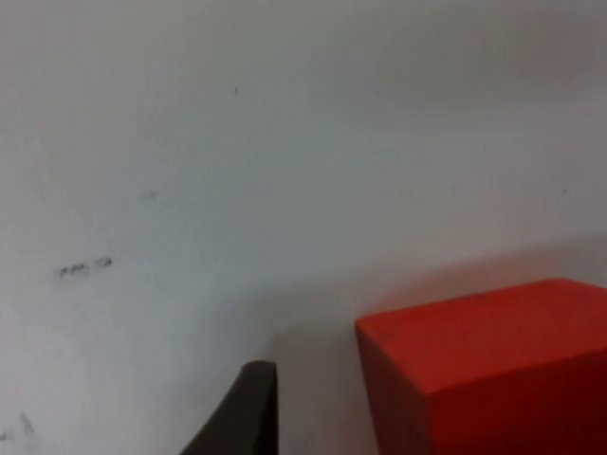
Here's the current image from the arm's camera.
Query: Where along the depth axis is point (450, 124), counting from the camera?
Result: It's about 13.4cm away.
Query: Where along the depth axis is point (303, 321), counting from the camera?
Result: It's about 13.2cm away.
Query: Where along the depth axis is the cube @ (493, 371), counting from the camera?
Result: It's about 8.6cm away.
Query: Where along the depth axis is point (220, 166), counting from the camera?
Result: It's about 12.8cm away.
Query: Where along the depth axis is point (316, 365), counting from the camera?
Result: It's about 13.2cm away.
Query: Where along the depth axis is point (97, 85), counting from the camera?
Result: It's about 12.4cm away.
